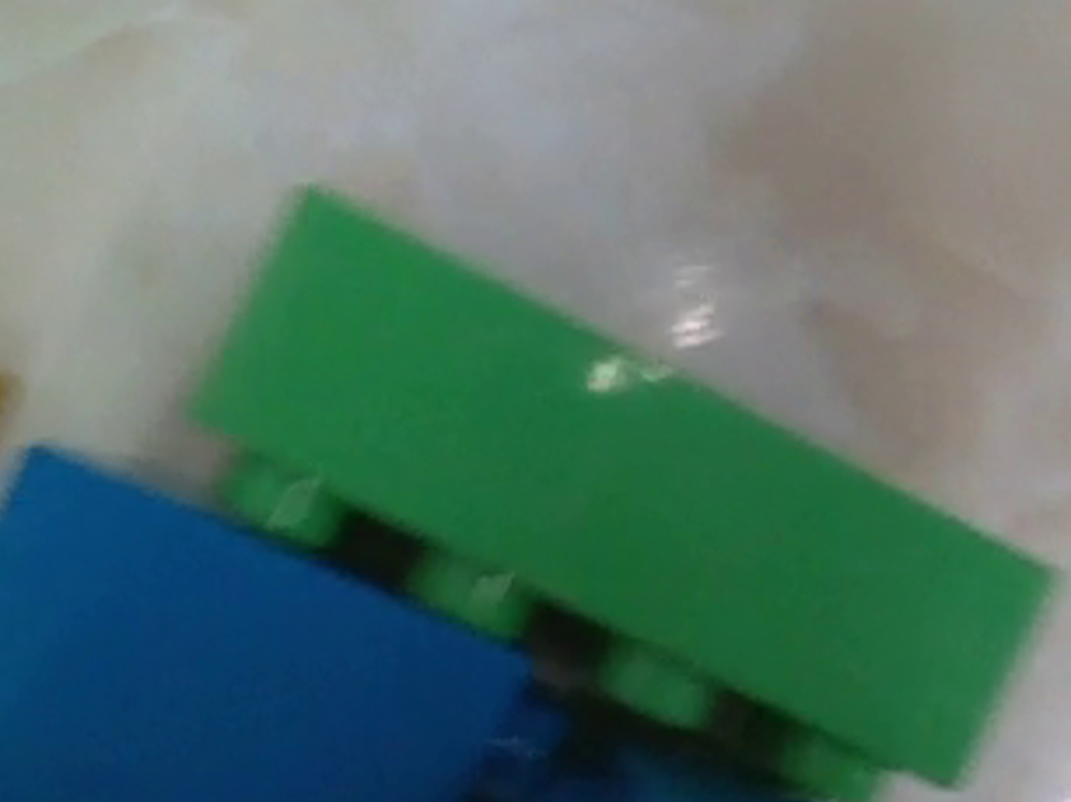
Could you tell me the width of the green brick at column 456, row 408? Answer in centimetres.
1.9 centimetres
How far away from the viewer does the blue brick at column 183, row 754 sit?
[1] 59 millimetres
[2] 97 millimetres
2
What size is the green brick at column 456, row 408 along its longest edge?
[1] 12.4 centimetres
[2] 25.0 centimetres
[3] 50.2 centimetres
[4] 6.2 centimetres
4
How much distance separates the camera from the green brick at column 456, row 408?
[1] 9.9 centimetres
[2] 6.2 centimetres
1
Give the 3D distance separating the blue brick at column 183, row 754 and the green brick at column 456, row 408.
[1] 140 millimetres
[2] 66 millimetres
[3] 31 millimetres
3
